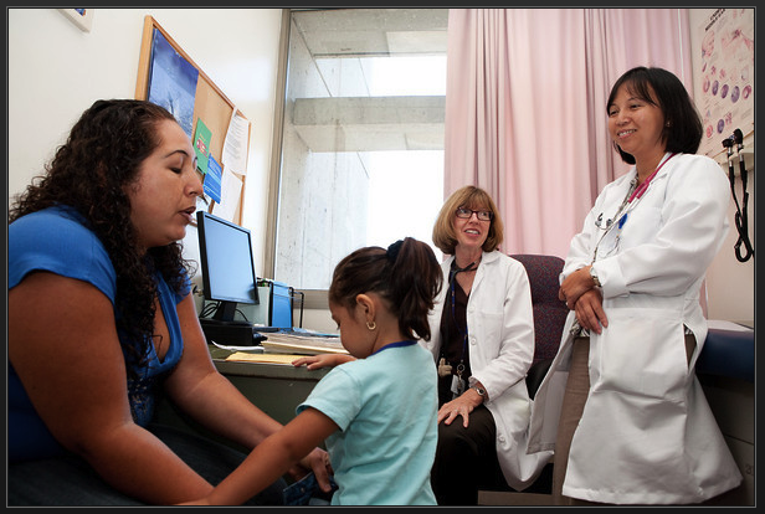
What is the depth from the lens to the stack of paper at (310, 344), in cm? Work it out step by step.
Edge pixels: (261, 342), (343, 347)
Physical size across the line of sight: about 23.5 cm
Size in the image = sqrt((343 - 261)^2 + (347 - 342)^2) = 82 px
Focal length: about 480 px
Depth = focal length * physical size / size in the image = 480 * 23.5 / 82 = 137.6 cm
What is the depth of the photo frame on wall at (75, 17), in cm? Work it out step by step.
Edge pixels: (58, 11), (93, 11)
Physical size across the line of sight: about 10.2 cm
Size in the image = 93 - 58 = 35 px
Depth = focal length * physical size / size in the image = 480 * 10.2 / 35 = 139.9 cm
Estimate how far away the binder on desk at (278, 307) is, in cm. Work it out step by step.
Edge pixels: (279, 281), (279, 330)
Physical size across the line of sight: about 22.5 cm
Size in the image = 330 - 281 = 49 px
Depth = focal length * physical size / size in the image = 480 * 22.5 / 49 = 220.4 cm
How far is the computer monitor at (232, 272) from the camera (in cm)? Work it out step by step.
Edge pixels: (215, 215), (225, 321)
Physical size across the line of sight: about 37.9 cm
Size in the image = sqrt((225 - 215)^2 + (321 - 215)^2) = 106 px
Depth = focal length * physical size / size in the image = 480 * 37.9 / 106 = 171.6 cm
